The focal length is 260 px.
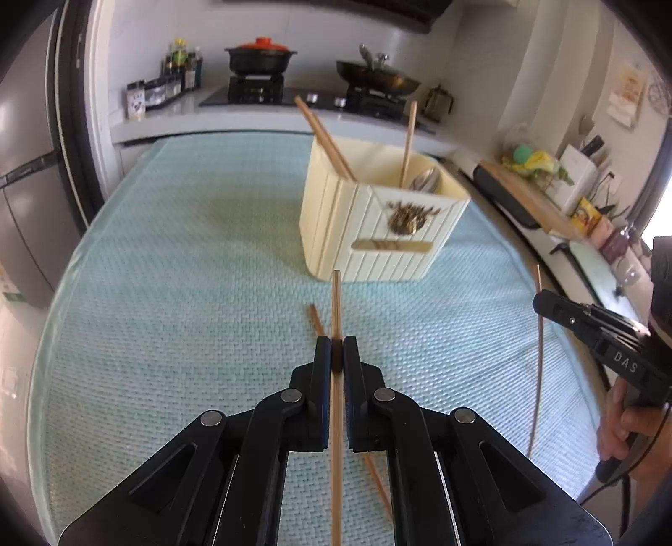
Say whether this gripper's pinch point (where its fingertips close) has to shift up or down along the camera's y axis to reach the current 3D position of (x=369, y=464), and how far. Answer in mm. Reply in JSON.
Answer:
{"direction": "down", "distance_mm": 113}

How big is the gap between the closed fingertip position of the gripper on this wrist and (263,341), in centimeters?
11.9

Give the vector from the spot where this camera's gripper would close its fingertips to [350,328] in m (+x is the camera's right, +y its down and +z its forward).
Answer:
(0.016, 0.015, 0.125)

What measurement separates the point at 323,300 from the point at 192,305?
13.8 centimetres

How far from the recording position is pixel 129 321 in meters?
0.20

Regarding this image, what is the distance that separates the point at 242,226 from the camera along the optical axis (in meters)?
0.32

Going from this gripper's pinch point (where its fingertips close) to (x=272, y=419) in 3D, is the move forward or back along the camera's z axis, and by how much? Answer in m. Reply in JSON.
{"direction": "back", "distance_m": 0.065}

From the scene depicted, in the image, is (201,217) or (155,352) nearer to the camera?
(155,352)

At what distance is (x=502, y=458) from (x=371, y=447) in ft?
0.12

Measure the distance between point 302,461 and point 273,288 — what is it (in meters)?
0.17

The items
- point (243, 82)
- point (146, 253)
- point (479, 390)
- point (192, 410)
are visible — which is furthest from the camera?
point (243, 82)

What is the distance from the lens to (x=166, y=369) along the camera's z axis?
18.5 centimetres

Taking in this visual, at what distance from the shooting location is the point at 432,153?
687 mm

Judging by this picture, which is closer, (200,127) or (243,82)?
(200,127)

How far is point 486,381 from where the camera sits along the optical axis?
240 millimetres

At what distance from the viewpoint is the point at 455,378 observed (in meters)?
0.24

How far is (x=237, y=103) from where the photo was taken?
0.56 metres

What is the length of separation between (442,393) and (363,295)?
0.450ft

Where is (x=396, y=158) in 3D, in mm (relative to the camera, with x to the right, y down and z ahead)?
(82, -157, 308)

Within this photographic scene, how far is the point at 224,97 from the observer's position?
60.6 cm

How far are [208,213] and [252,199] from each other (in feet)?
0.24

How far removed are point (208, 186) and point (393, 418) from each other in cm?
42.6

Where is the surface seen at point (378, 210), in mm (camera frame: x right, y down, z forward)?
(39, -60, 222)

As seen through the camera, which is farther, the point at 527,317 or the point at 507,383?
the point at 527,317

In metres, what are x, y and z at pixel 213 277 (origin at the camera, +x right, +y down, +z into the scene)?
(-0.131, -0.001, 0.261)

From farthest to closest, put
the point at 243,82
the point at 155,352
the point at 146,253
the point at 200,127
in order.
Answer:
1. the point at 243,82
2. the point at 200,127
3. the point at 146,253
4. the point at 155,352

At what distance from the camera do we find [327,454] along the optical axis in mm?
171
